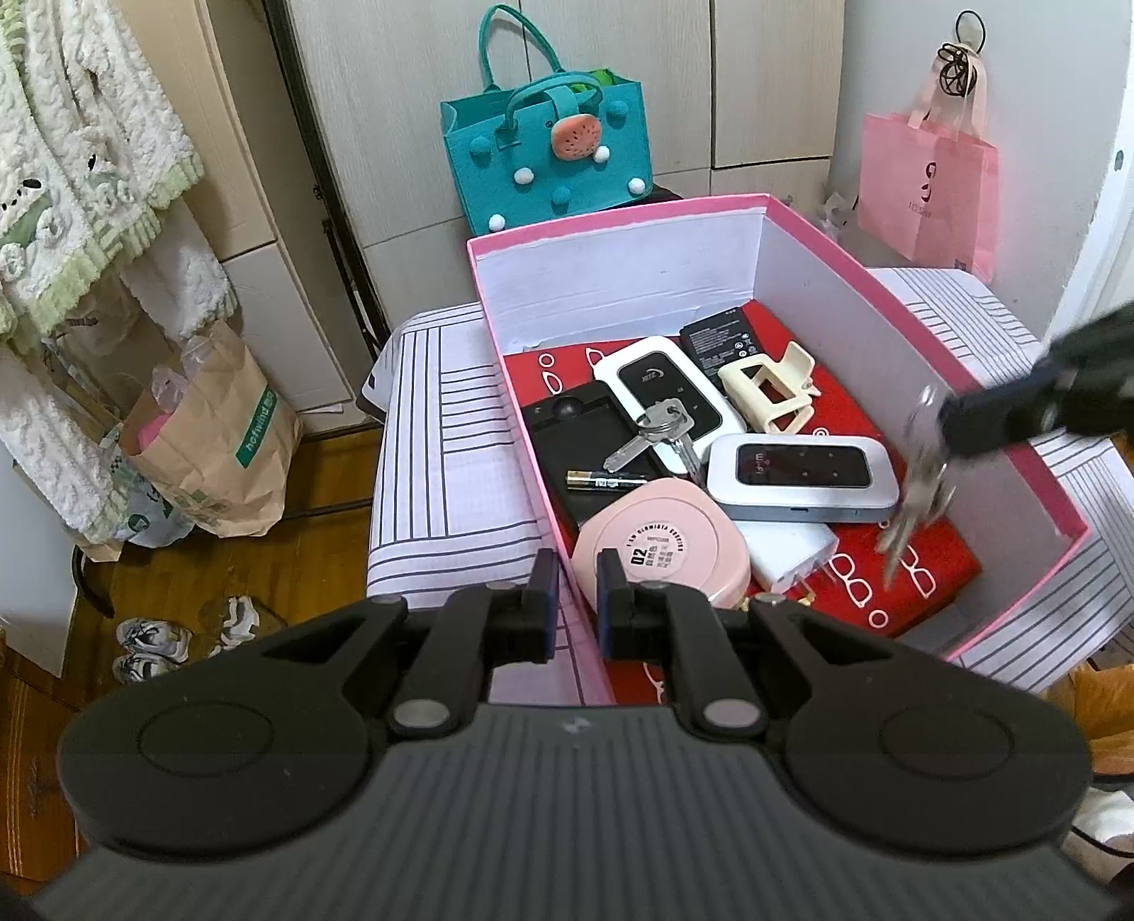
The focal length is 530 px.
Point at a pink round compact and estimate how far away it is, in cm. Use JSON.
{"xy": [667, 532], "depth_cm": 23.3}
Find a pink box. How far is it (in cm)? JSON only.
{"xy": [628, 273], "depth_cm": 33.3}
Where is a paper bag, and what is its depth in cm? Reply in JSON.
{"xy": [222, 452], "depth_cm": 79.0}
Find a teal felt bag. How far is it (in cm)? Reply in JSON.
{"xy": [557, 145], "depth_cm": 65.1}
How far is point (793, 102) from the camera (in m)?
0.880
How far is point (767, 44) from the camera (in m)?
0.770
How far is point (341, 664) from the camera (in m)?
0.065
